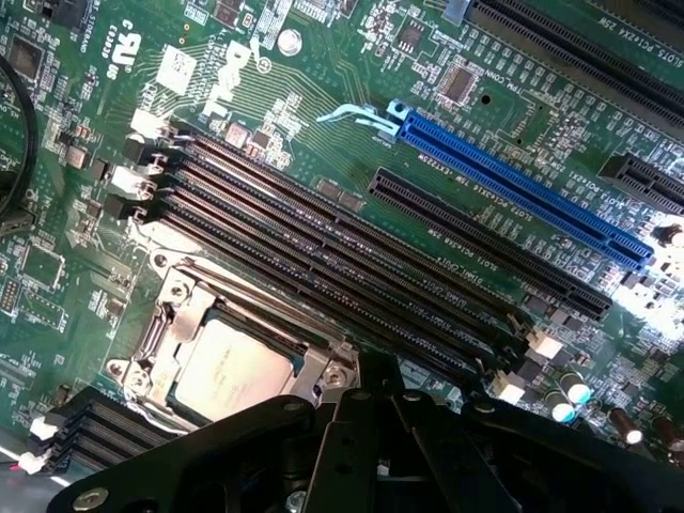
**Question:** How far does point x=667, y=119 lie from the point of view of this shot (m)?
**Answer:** 0.121 meters

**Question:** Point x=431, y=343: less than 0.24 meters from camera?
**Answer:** yep

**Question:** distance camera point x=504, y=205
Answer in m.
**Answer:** 0.143 meters

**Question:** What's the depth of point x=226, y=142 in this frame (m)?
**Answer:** 0.149 meters

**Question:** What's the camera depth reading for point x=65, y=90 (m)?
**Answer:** 0.151 meters

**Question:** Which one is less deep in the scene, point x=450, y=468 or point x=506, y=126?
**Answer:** point x=450, y=468

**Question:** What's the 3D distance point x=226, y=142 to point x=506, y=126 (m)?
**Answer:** 0.095 meters

